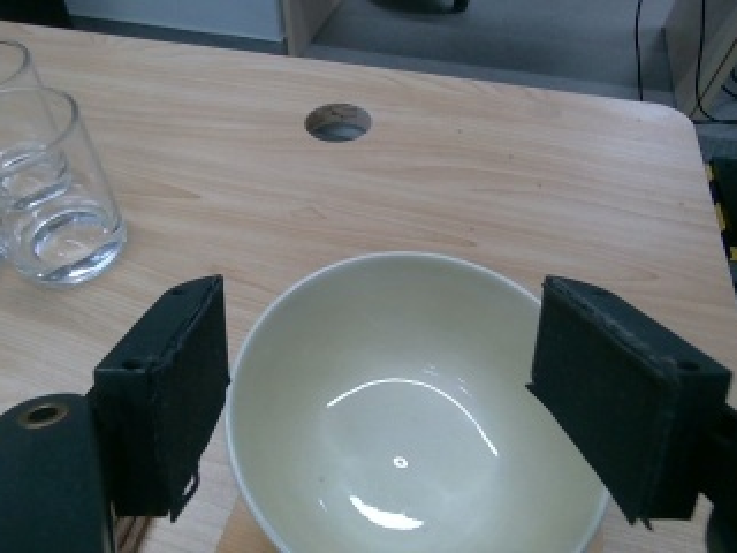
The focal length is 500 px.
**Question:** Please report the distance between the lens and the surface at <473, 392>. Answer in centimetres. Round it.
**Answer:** Looks like 21 centimetres.

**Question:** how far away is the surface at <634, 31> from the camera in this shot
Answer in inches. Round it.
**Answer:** 66 inches from the camera.

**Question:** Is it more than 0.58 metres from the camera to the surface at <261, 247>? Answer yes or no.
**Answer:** No

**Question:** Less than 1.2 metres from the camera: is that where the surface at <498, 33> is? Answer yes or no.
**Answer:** No

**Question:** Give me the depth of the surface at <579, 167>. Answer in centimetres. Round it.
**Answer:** Estimated at 34 centimetres.

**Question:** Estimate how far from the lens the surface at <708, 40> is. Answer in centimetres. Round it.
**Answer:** It's 127 centimetres away.

